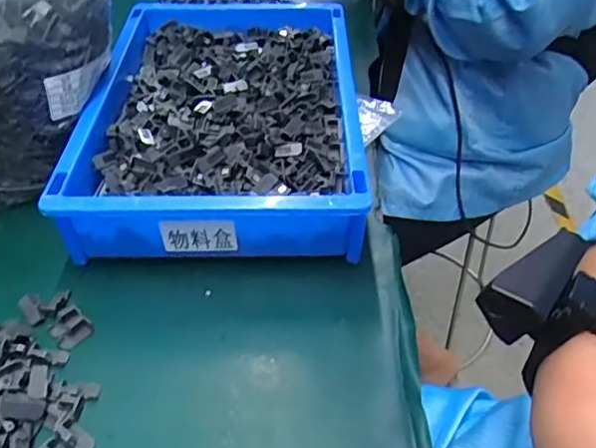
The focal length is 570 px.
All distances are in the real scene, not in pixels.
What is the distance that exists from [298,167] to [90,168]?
14.9cm

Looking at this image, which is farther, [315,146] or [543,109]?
[543,109]

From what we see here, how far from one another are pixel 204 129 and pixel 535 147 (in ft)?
1.729

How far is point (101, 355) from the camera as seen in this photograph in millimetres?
361

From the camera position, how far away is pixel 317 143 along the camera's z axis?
1.454 feet

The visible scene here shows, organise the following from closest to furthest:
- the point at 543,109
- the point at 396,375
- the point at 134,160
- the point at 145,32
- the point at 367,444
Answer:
the point at 367,444 → the point at 396,375 → the point at 134,160 → the point at 145,32 → the point at 543,109

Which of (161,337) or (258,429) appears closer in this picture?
(258,429)

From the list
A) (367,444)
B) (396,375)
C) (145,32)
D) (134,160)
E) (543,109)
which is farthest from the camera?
(543,109)

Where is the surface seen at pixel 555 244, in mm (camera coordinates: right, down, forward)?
(140, 11, 310)

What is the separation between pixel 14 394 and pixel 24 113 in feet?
0.618

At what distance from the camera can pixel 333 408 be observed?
1.100ft

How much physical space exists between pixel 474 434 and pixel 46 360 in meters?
0.310

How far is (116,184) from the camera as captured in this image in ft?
1.360

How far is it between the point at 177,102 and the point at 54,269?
0.569 ft

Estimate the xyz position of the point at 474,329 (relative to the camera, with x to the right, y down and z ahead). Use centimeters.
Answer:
(39.8, 23.8, 128.5)

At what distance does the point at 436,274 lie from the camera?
1.317 m

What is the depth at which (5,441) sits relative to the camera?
1.008ft

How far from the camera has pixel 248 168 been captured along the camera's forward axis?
0.430 m

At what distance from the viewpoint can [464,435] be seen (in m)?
0.447

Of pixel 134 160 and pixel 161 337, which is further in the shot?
pixel 134 160

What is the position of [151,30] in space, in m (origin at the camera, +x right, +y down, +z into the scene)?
(-0.143, -0.190, 0.563)

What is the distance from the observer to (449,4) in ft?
1.975

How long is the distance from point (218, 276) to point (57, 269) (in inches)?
4.49
